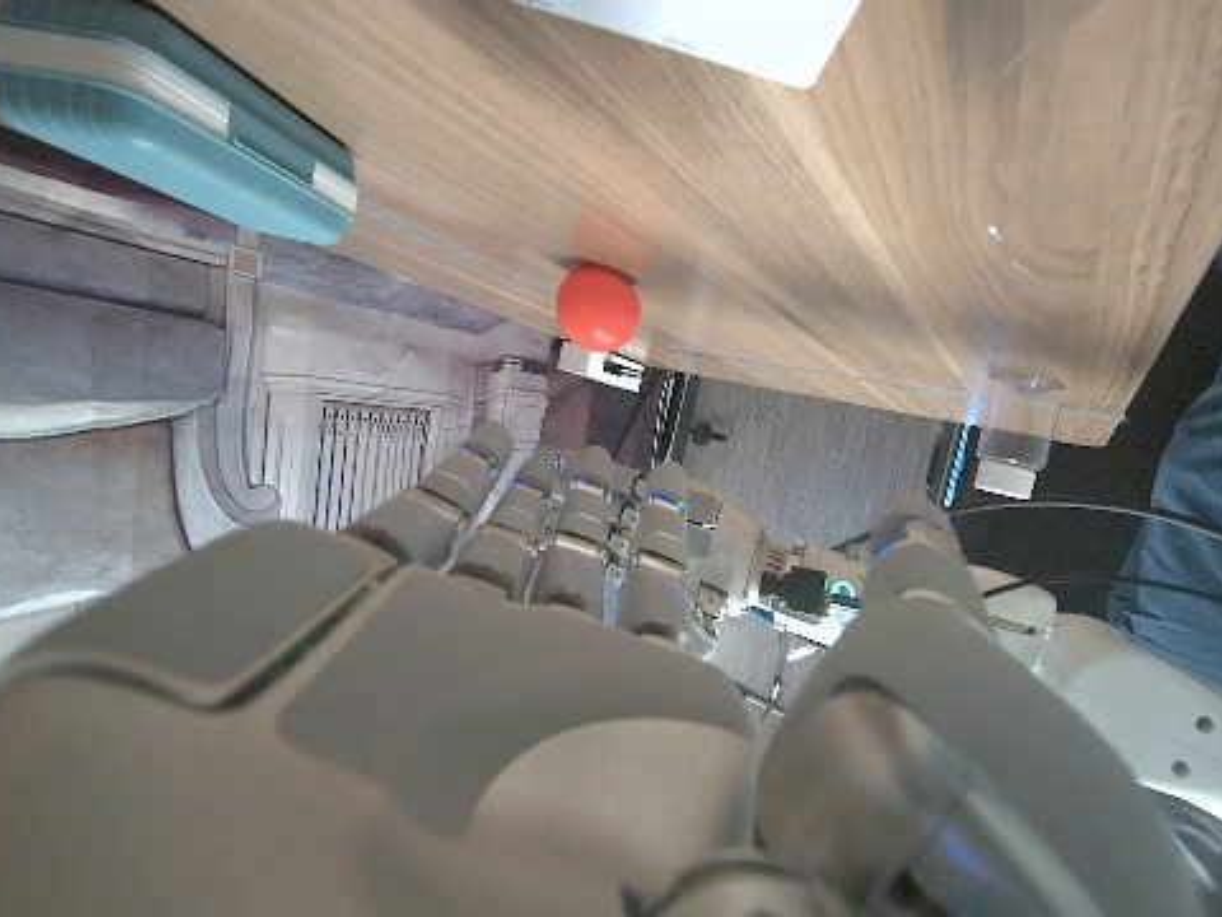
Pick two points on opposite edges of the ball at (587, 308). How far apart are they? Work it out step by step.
Actual size ≈ 5.8 cm
Opposite edges: (556, 308), (640, 308)
Size in the image = 640 − 556 = 84 px
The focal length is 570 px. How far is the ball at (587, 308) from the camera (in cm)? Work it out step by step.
Distance from the camera = focal length × actual size / size in the image = 570 × 5.8 / 84 = 39.4 cm
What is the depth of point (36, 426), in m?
0.466
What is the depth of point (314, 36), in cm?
19.4
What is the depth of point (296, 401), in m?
0.613
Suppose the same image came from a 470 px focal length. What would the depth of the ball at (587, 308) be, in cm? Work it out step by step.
Distance from the camera = focal length × actual size / size in the image = 470 × 5.8 / 84 = 32.5 cm
